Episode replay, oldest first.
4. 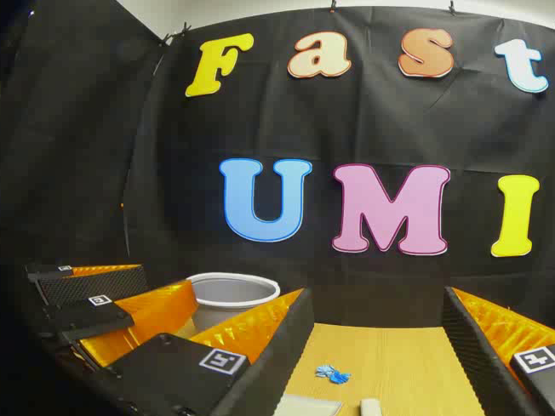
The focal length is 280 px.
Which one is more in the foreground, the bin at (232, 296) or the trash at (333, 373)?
the trash
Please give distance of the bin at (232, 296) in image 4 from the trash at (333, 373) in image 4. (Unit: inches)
roughly 12.8 inches
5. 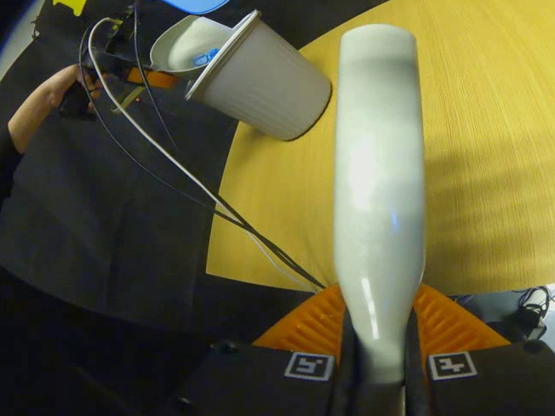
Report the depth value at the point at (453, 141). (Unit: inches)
roughly 10.5 inches
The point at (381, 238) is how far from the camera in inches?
roughly 3.6 inches
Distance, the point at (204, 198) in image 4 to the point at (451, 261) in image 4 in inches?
roughly 32.6 inches
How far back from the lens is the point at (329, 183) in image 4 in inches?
roughly 30.9 inches
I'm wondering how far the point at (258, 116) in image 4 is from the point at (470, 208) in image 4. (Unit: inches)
roughly 29.6 inches
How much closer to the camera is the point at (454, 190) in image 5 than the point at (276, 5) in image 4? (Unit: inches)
26.9 inches
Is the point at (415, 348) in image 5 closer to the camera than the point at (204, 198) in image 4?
yes
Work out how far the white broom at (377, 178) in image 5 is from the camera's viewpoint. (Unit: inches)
roughly 3.6 inches
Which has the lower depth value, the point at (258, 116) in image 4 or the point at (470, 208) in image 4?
the point at (470, 208) in image 4
